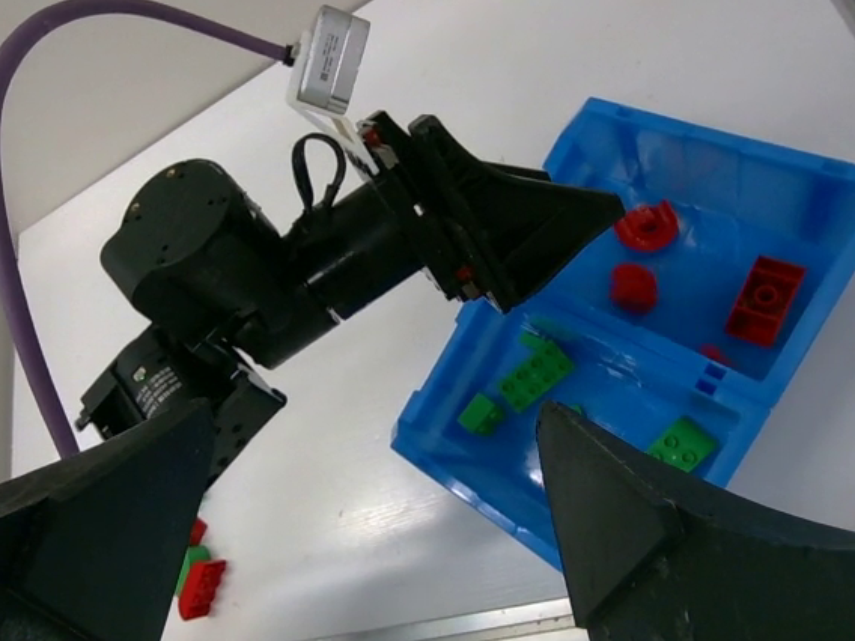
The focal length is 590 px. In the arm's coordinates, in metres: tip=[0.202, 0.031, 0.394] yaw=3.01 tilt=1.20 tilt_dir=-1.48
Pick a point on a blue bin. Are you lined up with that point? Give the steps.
Blue bin: at (748, 199)
Spot straight below the gripper: (625, 476)
Gap right in the picture ~ 0.112 m
Gap up in the picture ~ 0.194 m
Picture right, in the arm's axes = (cos(yaw), sin(yaw)) = (cos(3.01), sin(3.01)) = (-0.991, 0.131)
Picture up, in the arm's axes = (-sin(yaw), cos(yaw)) = (-0.131, -0.991)
Move = gap right * picture right + gap up * picture up = 0.112 * (-0.991, 0.131) + 0.194 * (-0.131, -0.991) = (-0.136, -0.178) m
Target = tip + move = (0.202, 0.031) + (-0.136, -0.178) = (0.066, -0.147) m
Distance to move = sqrt((-0.136)**2 + (-0.178)**2) = 0.224 m
Lined up (within 0.02 m)? 0.224 >= 0.02, so no
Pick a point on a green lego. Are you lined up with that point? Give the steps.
Green lego: at (685, 444)
Spot straight below the gripper: (625, 476)
Gap right in the picture ~ 0.048 m
Gap up in the picture ~ 0.021 m
Picture right, in the arm's axes = (cos(yaw), sin(yaw)) = (cos(3.01), sin(3.01)) = (-0.991, 0.131)
Picture up, in the arm's axes = (-sin(yaw), cos(yaw)) = (-0.131, -0.991)
Move = gap right * picture right + gap up * picture up = 0.048 * (-0.991, 0.131) + 0.021 * (-0.131, -0.991) = (-0.050, -0.015) m
Target = tip + move = (0.202, 0.031) + (-0.050, -0.015) = (0.152, 0.016) m
Distance to move = sqrt((-0.050)**2 + (-0.015)**2) = 0.052 m
Lined up (within 0.02 m)? 0.052 >= 0.02, so no
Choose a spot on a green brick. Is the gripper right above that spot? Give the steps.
Green brick: at (548, 366)
Spot straight below the gripper: (625, 476)
Gap right in the picture ~ -0.051 m
Gap up in the picture ~ 0.092 m
Picture right, in the arm's axes = (cos(yaw), sin(yaw)) = (cos(3.01), sin(3.01)) = (-0.991, 0.131)
Picture up, in the arm's axes = (-sin(yaw), cos(yaw)) = (-0.131, -0.991)
Move = gap right * picture right + gap up * picture up = -0.051 * (-0.991, 0.131) + 0.092 * (-0.131, -0.991) = (0.038, -0.098) m
Target = tip + move = (0.202, 0.031) + (0.038, -0.098) = (0.240, -0.067) m
Distance to move = sqrt(0.038**2 + (-0.098)**2) = 0.105 m
Lined up (within 0.02 m)? 0.105 >= 0.02, so no
